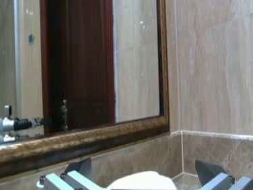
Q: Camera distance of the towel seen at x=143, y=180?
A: approximately 0.464 m
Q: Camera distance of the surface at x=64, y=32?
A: approximately 1.559 m
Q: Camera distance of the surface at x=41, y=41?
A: approximately 1.550 m
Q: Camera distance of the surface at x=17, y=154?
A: approximately 0.420 m
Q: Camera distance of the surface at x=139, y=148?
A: approximately 0.661 m
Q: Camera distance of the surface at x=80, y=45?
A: approximately 1.435 m
